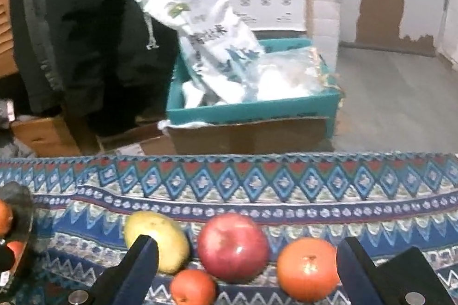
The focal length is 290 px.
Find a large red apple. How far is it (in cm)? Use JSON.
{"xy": [232, 247], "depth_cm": 26.2}
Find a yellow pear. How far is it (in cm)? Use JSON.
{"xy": [173, 247], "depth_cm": 27.5}
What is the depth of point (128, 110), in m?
0.876
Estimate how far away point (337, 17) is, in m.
0.981
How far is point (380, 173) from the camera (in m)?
0.354
